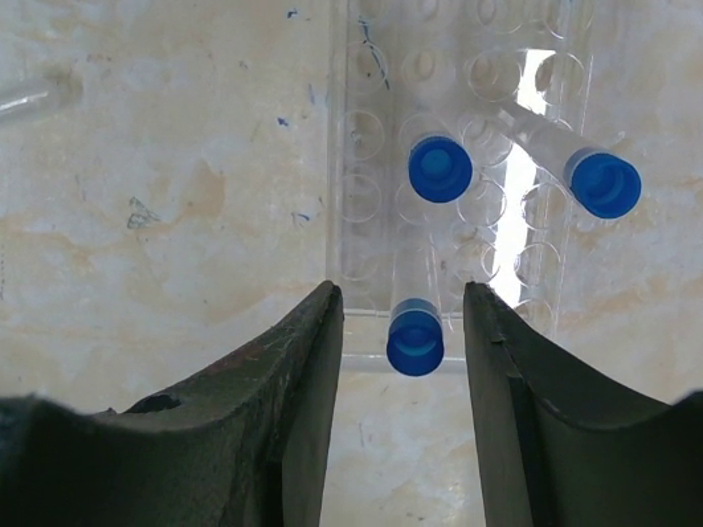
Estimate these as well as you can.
Which horizontal direction does the blue lid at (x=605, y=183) take toward the blue cap at (x=438, y=156) in this image, right or left?
Answer:
left
Would the robot find the blue lid too wide for its fingers, which open to 30 millimeters? Write 1 for yes and 0 for no.
Answer:
0
